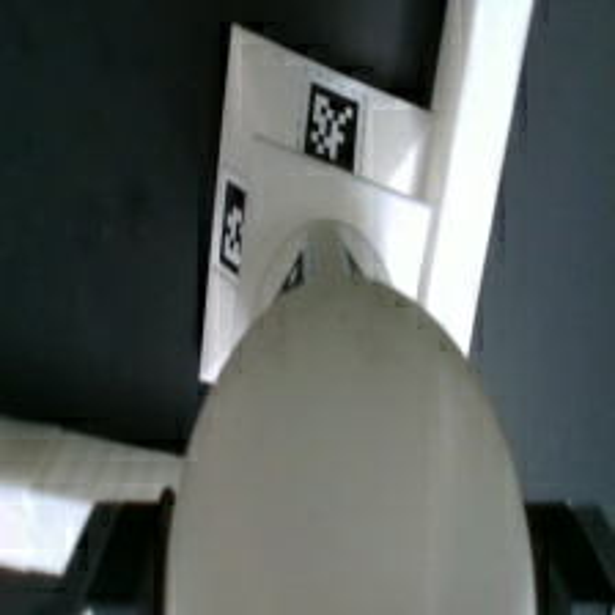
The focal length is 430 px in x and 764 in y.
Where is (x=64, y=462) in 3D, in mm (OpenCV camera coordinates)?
(-101, 37, 177)

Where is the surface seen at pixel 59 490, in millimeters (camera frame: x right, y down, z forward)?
(-101, 42, 173)

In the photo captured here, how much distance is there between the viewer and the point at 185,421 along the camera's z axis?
0.202m

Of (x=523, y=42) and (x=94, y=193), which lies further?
(x=94, y=193)

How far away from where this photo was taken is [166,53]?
0.174 meters

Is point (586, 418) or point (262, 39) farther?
point (586, 418)

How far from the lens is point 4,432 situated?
0.588ft

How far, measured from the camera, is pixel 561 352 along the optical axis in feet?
0.688

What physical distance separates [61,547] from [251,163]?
0.126m

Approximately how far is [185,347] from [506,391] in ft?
0.502

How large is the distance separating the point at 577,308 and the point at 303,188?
15.5 cm

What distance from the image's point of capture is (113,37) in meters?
0.172

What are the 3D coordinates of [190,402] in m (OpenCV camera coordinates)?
(-0.056, 0.026, 0.201)

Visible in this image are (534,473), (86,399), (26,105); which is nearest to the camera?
(26,105)

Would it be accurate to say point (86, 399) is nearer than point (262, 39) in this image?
No

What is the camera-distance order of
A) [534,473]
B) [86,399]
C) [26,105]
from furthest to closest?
[534,473], [86,399], [26,105]

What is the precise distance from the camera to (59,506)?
173 millimetres

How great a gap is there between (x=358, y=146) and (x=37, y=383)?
153mm

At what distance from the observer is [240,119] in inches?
6.53

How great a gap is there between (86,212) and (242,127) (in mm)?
72

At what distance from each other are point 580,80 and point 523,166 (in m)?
0.031

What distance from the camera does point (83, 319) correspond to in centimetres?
19.1

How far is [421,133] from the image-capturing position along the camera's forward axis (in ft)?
0.565
